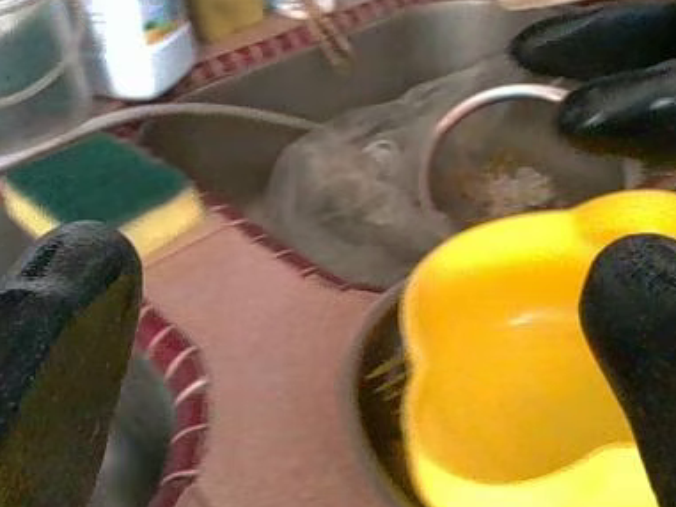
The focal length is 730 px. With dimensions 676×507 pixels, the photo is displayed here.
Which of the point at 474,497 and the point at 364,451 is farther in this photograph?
the point at 364,451

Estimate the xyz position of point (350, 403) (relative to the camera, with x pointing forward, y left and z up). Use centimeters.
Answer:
(27.0, -0.4, -5.5)

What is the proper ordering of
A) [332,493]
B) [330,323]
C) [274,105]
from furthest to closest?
1. [274,105]
2. [330,323]
3. [332,493]

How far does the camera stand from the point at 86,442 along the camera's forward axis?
0.082 m

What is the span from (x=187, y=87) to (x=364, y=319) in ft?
0.991

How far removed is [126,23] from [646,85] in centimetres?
37.4

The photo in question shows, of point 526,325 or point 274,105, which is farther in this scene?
point 274,105

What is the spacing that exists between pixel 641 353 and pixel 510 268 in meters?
0.163

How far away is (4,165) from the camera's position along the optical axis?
431 mm

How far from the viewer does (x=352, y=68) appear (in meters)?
0.634

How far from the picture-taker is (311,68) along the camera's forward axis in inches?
23.72

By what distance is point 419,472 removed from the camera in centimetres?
18.4

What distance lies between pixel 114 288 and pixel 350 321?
0.220 metres

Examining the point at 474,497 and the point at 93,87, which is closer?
the point at 474,497

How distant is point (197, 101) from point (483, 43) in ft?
0.959

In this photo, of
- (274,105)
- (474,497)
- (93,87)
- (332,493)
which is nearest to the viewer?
(474,497)

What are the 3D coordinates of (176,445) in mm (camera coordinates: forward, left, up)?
(268, 60, -71)

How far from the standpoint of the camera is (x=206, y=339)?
1.000 ft

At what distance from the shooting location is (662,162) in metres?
0.198

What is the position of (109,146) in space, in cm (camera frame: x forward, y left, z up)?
(39.6, 12.9, 6.1)

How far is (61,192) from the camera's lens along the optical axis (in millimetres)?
364

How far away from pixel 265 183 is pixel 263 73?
89 millimetres

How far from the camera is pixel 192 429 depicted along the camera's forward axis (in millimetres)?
270
